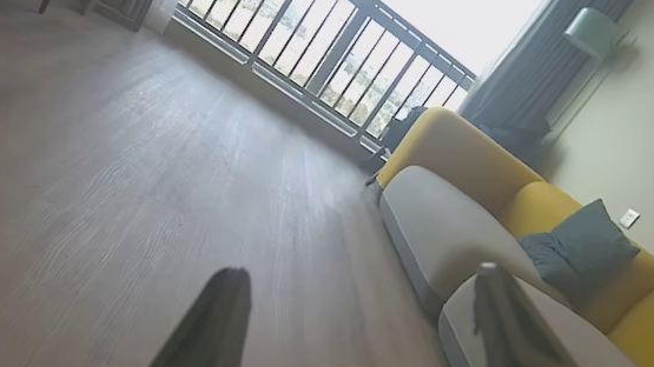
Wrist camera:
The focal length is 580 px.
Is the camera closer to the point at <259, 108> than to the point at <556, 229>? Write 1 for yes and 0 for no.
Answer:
0
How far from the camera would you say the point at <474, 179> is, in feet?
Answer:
9.5 feet
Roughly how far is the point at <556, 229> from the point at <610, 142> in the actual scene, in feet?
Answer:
3.4 feet
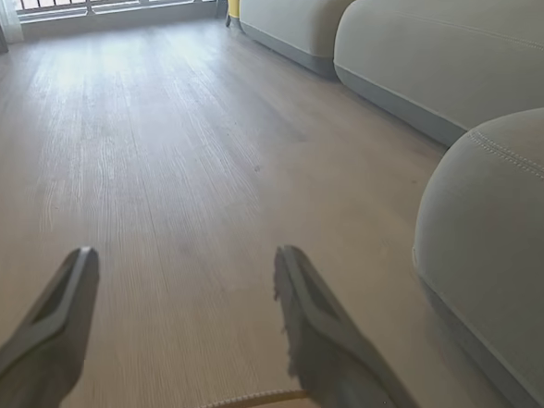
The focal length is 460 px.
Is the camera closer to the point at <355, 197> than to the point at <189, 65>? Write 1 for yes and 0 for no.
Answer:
1
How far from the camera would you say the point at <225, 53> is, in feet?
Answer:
8.0 feet
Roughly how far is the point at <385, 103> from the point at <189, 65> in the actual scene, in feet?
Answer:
3.8 feet
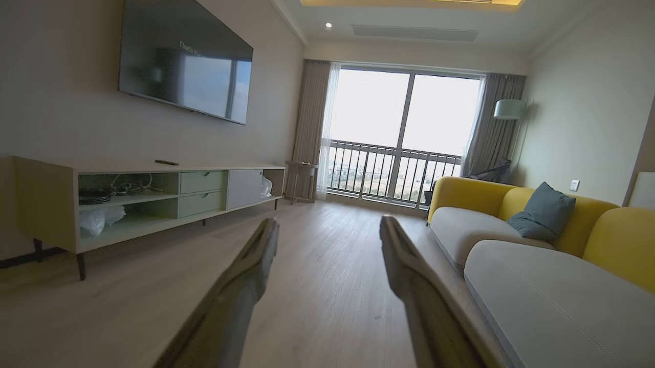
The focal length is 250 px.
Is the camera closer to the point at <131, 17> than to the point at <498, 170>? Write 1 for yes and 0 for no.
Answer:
1
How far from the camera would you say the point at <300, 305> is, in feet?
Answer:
3.8 feet
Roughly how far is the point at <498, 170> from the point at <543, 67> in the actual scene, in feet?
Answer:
3.9 feet
